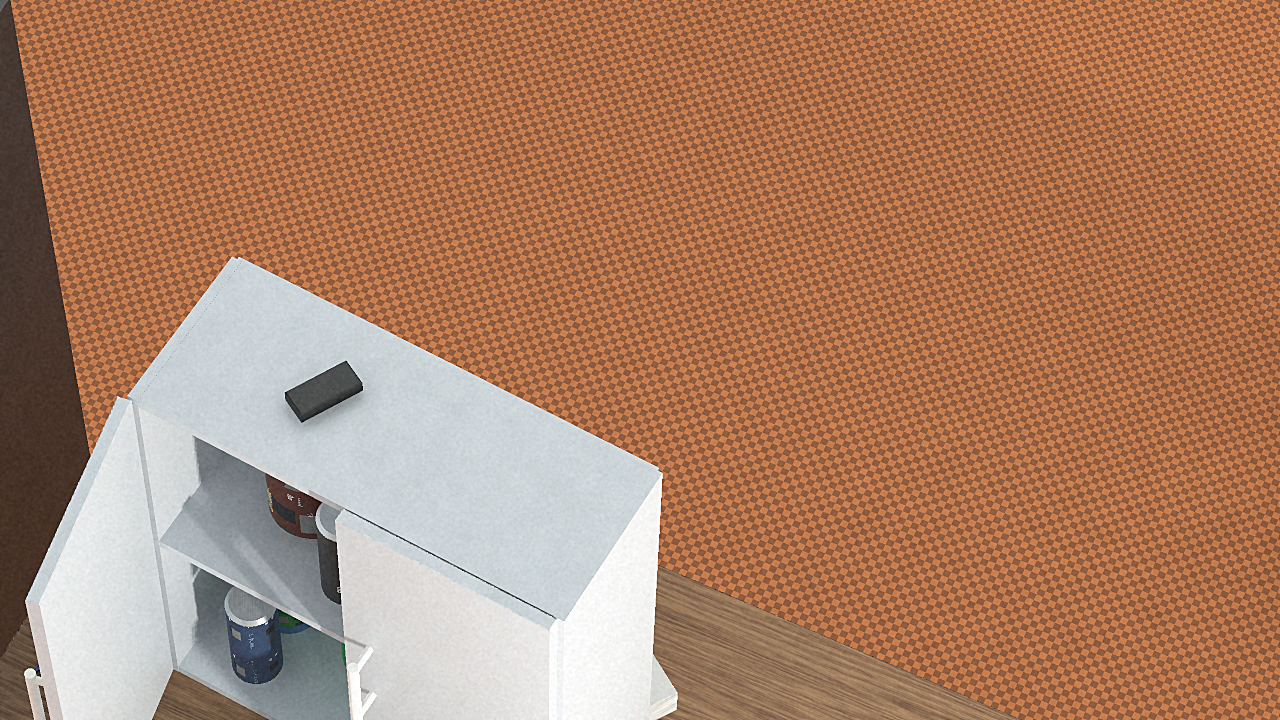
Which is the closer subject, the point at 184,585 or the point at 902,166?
the point at 184,585

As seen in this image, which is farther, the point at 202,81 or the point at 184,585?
the point at 202,81

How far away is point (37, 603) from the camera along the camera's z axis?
373.0 cm

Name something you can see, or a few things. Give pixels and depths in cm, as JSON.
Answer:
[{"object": "can", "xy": [253, 637], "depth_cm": 419.2}]

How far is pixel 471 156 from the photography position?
566.4 centimetres

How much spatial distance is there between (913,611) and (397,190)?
93.3cm

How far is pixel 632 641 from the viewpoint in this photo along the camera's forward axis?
4012 mm

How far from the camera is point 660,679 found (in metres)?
4.266

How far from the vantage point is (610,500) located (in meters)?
3.800

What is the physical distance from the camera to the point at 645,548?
3888mm

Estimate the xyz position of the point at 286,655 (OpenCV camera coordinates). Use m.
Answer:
(-0.366, 0.306, 4.302)

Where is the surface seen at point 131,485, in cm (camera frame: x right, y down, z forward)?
(-48.1, 11.9, 393.0)

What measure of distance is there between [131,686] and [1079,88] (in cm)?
207.6

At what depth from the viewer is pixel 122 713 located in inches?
162.96

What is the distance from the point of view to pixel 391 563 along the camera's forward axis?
12.439 ft

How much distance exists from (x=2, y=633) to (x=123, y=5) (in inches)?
50.99

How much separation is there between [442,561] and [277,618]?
485 mm

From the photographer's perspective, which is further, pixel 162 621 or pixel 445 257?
pixel 445 257
